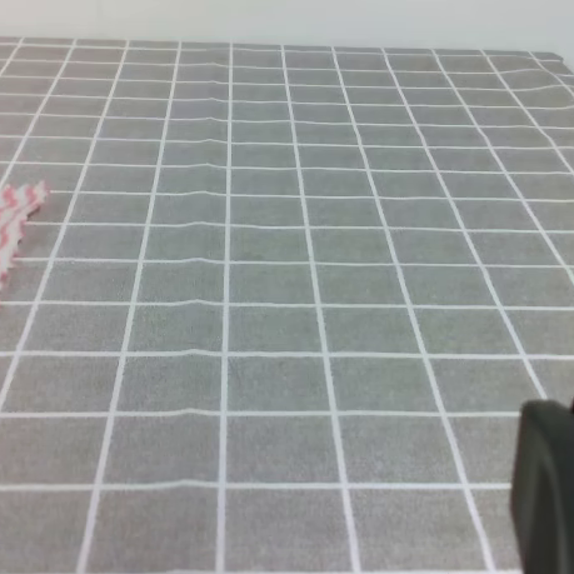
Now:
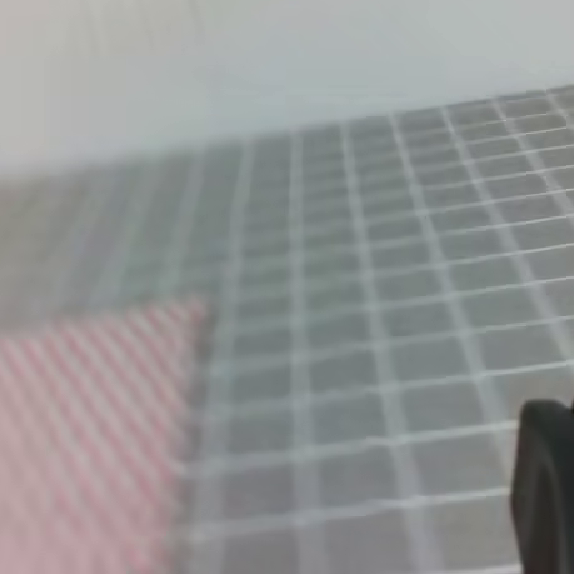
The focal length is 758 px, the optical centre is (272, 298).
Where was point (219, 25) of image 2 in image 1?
out of view
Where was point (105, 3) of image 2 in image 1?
out of view
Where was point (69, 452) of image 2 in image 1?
out of view
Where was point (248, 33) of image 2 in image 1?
out of view
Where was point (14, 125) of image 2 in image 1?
out of view
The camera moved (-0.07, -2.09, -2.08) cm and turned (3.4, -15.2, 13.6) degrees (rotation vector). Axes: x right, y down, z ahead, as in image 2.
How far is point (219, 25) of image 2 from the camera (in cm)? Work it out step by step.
Same point in image 1: out of view, so can't triangulate
Estimated depth ≈ 66.7 cm
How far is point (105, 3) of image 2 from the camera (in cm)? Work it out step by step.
Same point in image 1: out of view, so can't triangulate
Estimated depth ≈ 65.7 cm
